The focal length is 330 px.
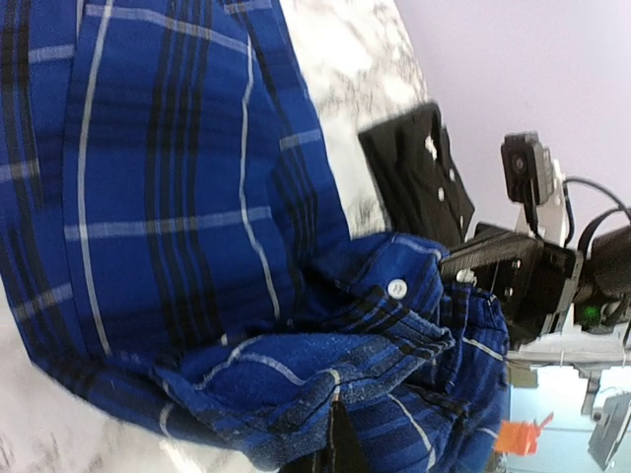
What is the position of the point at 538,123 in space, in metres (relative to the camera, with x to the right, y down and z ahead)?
(0.398, -0.219, 0.494)

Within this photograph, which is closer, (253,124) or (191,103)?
(191,103)

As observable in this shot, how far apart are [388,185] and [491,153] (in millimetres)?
348

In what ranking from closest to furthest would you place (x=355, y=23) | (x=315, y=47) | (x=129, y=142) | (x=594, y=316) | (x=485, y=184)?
(x=129, y=142), (x=594, y=316), (x=315, y=47), (x=355, y=23), (x=485, y=184)

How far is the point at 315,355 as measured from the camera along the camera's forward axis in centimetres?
15.0

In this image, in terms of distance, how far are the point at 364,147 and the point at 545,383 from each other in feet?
9.840

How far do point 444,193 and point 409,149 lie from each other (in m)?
0.108

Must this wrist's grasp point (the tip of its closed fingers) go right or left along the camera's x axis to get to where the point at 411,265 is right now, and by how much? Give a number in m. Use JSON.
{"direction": "right", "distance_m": 0.059}

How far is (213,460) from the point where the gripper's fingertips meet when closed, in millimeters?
158

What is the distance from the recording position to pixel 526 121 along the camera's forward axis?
50.7cm

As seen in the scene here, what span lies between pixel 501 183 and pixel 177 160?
0.602m

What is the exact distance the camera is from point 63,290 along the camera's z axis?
0.425 ft

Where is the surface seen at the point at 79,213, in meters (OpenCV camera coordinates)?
(-0.120, -0.015, 0.135)

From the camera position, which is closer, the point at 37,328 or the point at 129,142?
the point at 37,328

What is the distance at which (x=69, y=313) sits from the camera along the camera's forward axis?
131mm

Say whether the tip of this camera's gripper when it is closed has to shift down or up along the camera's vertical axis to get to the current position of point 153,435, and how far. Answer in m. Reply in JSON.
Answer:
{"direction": "down", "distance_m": 0.065}

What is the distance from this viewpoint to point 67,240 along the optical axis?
0.428ft

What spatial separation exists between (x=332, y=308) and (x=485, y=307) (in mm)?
103

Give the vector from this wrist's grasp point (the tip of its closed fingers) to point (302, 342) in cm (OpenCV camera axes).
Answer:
(-1.0, -0.5, 6.3)

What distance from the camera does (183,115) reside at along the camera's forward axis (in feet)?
0.572

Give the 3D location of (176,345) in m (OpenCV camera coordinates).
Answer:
(-0.082, 0.058, 0.170)

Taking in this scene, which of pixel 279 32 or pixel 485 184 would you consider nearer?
pixel 279 32

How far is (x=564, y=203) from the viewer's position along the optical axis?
201 millimetres

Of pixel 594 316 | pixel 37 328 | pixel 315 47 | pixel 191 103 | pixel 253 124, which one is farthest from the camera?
pixel 315 47

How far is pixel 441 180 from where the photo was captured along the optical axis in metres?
0.446

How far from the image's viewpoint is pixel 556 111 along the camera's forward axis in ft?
1.523

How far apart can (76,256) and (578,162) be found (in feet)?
2.296
